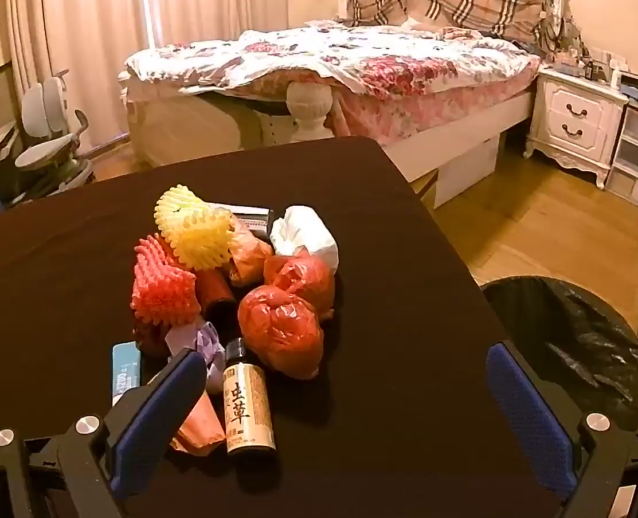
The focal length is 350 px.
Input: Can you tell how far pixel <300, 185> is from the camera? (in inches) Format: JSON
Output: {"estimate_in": 14.1}
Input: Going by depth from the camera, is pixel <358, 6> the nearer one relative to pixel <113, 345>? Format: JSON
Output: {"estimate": false}
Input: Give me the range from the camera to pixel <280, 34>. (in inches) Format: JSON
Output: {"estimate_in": 77.3}
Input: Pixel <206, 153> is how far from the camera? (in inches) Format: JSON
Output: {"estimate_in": 44.0}
